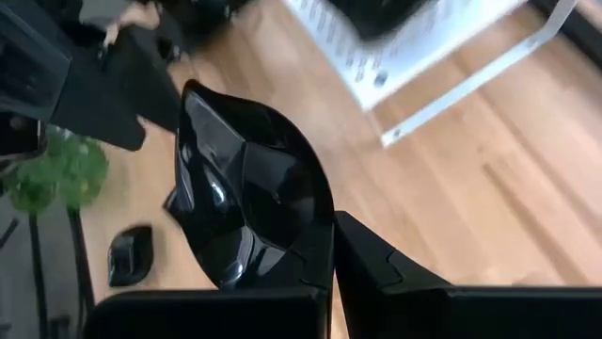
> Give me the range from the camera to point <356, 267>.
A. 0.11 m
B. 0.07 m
B
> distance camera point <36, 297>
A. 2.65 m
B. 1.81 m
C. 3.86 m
B
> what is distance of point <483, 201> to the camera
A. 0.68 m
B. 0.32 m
B
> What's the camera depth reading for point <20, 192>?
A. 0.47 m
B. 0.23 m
A
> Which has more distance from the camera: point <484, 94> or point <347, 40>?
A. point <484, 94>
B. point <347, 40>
A
